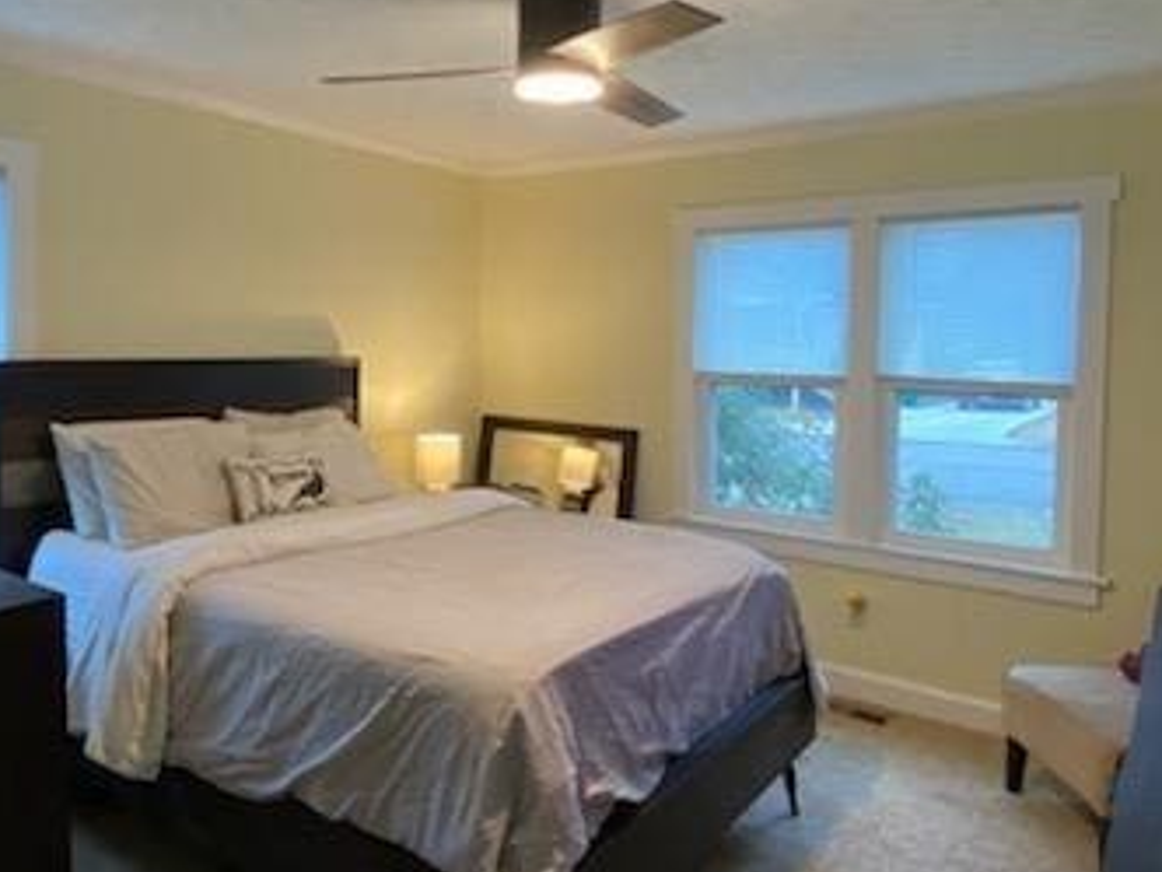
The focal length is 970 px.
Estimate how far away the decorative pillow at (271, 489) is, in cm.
350.7
